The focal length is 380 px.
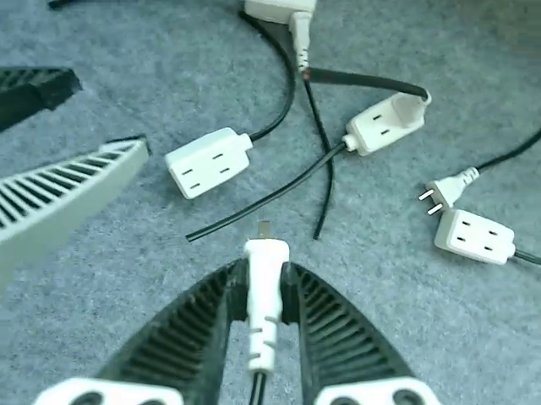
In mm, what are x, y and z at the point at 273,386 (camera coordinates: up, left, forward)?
(-126, 4, 264)

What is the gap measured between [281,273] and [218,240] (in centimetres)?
14.9

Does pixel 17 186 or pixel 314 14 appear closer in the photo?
pixel 17 186

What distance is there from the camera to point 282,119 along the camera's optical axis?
0.906 ft

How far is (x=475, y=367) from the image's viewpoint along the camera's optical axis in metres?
0.28

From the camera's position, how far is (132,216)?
261 mm

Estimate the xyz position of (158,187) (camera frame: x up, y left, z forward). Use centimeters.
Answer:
(1.1, 8.4, 26.5)

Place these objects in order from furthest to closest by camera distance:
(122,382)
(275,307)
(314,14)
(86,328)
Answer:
(314,14) > (86,328) > (275,307) > (122,382)

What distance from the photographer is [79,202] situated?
118mm

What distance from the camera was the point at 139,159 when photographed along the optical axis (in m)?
0.13

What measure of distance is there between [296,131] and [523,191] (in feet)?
0.61

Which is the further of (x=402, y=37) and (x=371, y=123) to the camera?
(x=402, y=37)

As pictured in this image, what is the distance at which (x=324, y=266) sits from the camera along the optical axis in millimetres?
274

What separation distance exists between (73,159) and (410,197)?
233mm

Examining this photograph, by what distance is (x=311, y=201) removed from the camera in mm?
278

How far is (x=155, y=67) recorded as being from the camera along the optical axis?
10.66 inches

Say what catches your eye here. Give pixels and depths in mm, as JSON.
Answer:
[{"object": "grey carpet", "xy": [128, 279], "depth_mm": 257}, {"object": "white plug", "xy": [263, 308], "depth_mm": 115}, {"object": "loose plug", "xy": [448, 190], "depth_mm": 280}]

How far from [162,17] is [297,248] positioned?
0.19 m
